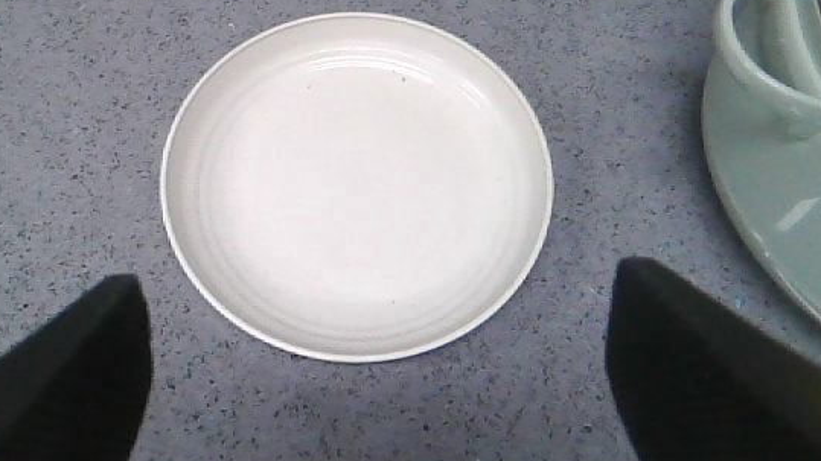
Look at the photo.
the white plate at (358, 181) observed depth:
40 cm
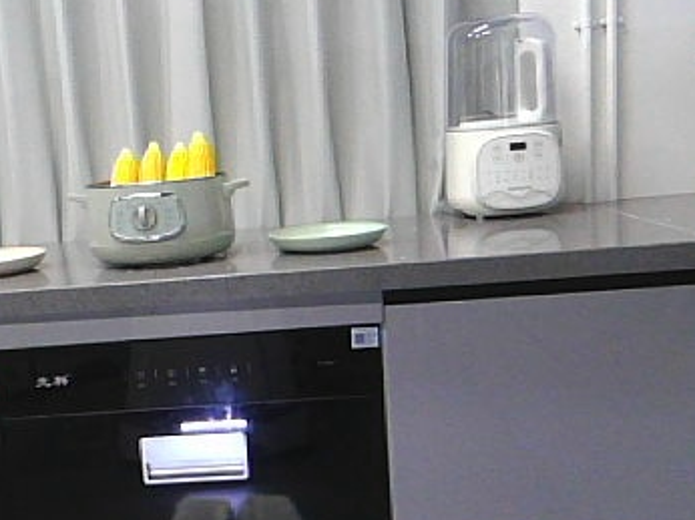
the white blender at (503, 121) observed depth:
184 cm
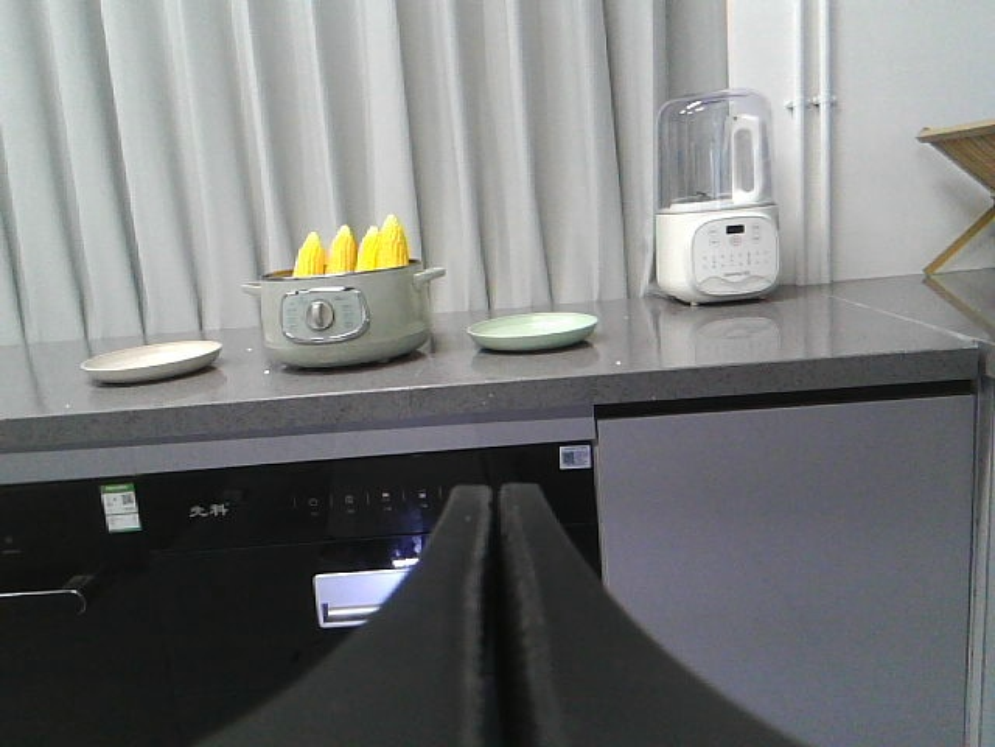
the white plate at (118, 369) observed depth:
109 cm
